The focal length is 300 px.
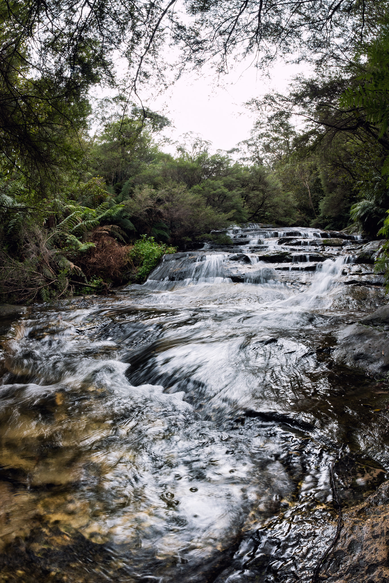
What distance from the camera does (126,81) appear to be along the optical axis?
3.77 metres

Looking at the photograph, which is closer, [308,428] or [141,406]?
[308,428]

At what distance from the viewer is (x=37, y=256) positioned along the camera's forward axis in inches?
308

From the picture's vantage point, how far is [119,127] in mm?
4637

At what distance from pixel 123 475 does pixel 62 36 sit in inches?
171

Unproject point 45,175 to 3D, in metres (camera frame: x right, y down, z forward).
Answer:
(-1.95, -1.52, 3.89)

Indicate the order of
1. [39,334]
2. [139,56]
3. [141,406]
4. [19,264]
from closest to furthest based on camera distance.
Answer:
[141,406]
[139,56]
[39,334]
[19,264]

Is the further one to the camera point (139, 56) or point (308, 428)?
point (139, 56)

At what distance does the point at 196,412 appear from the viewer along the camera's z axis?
2.80 meters

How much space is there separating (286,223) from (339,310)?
722 inches

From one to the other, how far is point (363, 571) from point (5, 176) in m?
5.58

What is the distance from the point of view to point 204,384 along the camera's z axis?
10.5 ft

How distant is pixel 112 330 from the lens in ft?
18.5

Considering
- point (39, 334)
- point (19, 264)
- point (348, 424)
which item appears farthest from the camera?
point (19, 264)

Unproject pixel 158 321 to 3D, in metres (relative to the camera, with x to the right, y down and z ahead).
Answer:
(-0.70, 0.59, 5.79)

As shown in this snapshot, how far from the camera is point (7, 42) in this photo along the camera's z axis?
3.17 meters

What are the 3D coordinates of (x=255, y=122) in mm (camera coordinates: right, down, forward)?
(2236, -6255, 10961)

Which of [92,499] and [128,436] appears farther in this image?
[128,436]

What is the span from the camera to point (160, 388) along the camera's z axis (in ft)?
11.1

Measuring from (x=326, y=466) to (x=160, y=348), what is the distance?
300 cm

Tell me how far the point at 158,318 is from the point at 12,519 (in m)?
4.49

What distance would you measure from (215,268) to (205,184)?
23.6 ft

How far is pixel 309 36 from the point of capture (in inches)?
173
